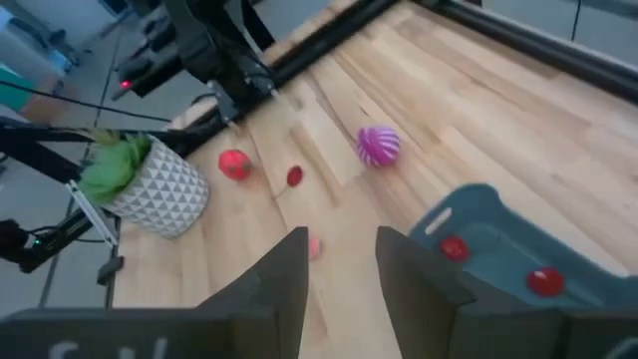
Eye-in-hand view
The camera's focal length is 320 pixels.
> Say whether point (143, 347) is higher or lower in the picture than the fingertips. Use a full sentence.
In the picture, point (143, 347) appears lower than the fingertips.
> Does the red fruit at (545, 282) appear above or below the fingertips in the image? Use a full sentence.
The red fruit at (545, 282) appears below the fingertips in the image.
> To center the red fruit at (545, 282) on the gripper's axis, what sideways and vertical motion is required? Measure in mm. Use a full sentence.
To center the red fruit at (545, 282) on the tool axis, the gripper moves 177 millimeters to the right and 113 millimeters down.
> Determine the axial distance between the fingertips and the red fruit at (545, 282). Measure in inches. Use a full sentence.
The fingertips would draw even with the red fruit at (545, 282) after a forward move of 4.8 inches.
